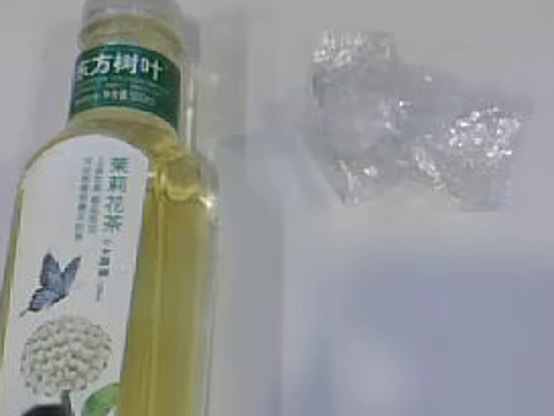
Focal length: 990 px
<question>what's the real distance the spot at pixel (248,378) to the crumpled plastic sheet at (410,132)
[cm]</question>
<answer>11.1 cm.</answer>
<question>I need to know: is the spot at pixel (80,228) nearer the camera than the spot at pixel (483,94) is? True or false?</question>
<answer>True.</answer>
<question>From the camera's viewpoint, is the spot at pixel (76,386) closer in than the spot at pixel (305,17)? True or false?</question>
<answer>True.</answer>
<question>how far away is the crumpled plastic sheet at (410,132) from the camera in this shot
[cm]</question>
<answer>37.8 cm.</answer>
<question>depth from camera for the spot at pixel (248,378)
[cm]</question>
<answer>36.3 cm.</answer>
